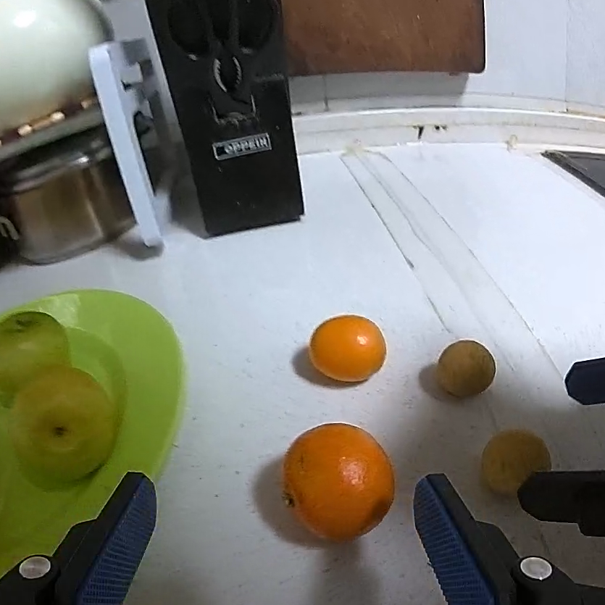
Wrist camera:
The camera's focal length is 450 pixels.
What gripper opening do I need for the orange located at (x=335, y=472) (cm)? 3.5 centimeters.
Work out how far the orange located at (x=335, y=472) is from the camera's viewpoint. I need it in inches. 5.4 inches.
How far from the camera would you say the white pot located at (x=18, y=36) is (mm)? 197 millimeters.
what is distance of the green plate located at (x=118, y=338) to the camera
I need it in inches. 9.5 inches.
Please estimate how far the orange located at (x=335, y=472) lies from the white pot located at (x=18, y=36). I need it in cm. 32.4 centimeters.
